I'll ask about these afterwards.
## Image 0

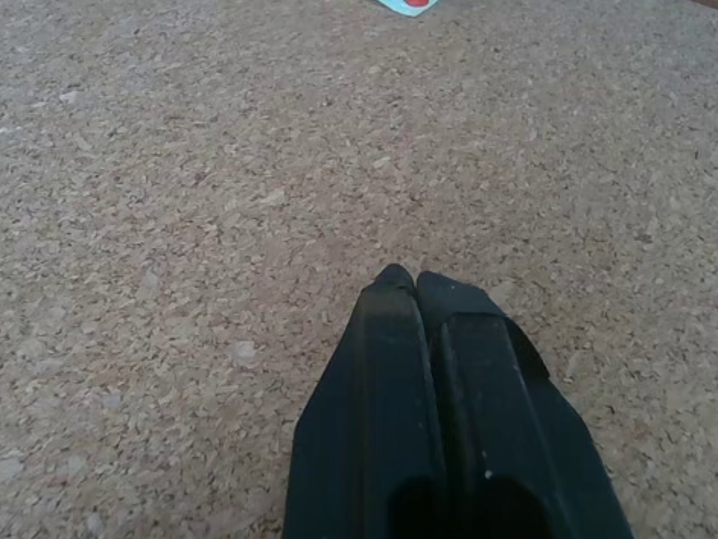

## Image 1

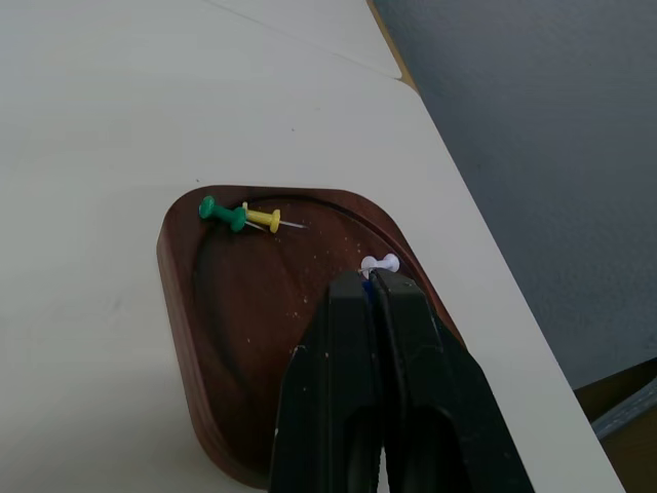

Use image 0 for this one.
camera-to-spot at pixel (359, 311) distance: 86mm
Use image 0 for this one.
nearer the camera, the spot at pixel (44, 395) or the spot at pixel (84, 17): the spot at pixel (44, 395)
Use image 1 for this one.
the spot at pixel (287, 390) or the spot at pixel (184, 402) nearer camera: the spot at pixel (287, 390)
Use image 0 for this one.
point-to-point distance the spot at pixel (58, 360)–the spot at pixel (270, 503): 43mm
